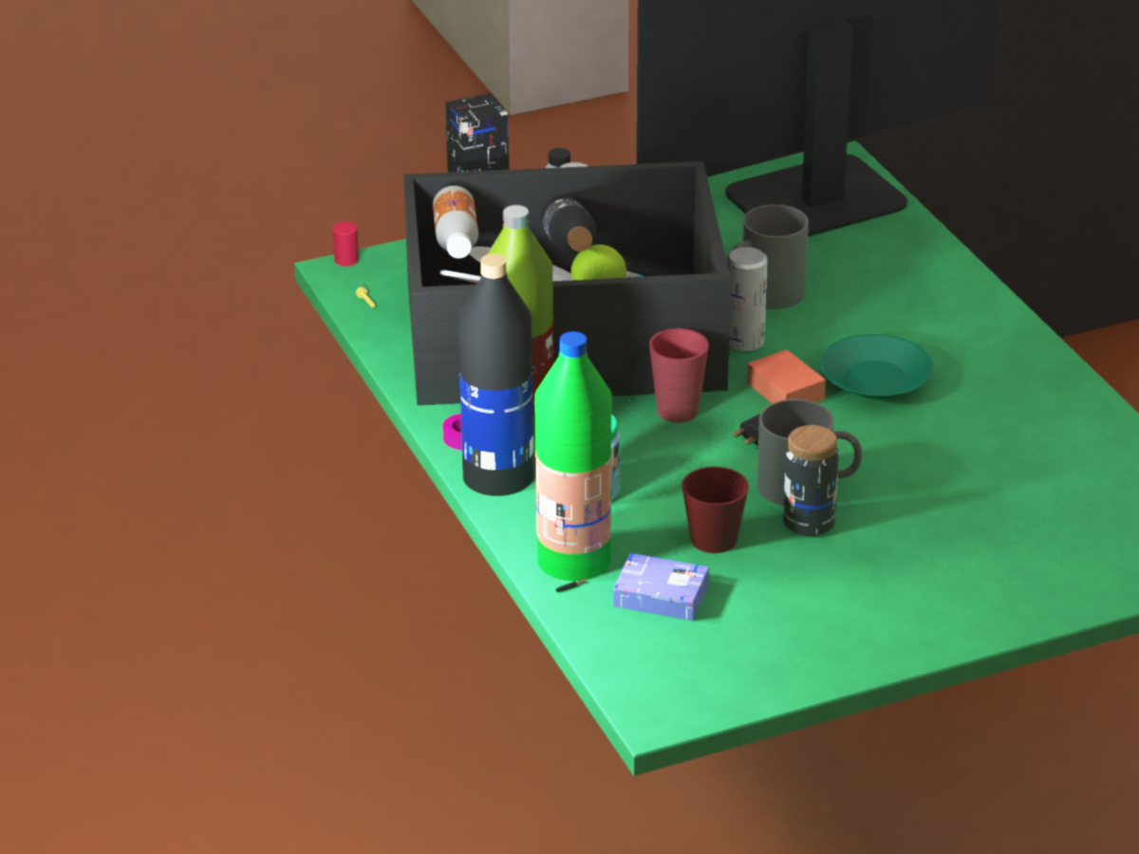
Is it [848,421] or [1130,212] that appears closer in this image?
[848,421]

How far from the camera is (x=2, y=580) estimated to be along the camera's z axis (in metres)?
4.951

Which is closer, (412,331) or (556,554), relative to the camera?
(556,554)

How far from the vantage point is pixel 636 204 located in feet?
13.947

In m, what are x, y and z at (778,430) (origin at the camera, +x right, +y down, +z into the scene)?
(0.258, 0.004, 3.906)

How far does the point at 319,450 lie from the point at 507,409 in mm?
1464

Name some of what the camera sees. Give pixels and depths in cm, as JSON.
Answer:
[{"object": "can", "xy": [747, 299], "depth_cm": 410.7}, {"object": "block", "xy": [785, 379], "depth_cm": 404.9}]

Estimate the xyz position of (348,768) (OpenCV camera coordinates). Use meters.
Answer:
(-0.318, 0.492, 4.572)

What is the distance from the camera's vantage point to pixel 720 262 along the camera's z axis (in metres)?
4.019

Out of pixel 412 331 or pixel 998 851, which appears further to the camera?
pixel 998 851

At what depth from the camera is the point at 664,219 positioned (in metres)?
4.268

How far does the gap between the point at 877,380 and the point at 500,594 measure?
1015 mm

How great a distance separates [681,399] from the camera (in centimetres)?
399.7

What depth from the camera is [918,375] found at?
4089 millimetres

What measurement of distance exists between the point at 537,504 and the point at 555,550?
59 millimetres

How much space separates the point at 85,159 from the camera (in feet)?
19.882

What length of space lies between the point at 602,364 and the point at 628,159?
2.052m

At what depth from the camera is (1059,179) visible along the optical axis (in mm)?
5324
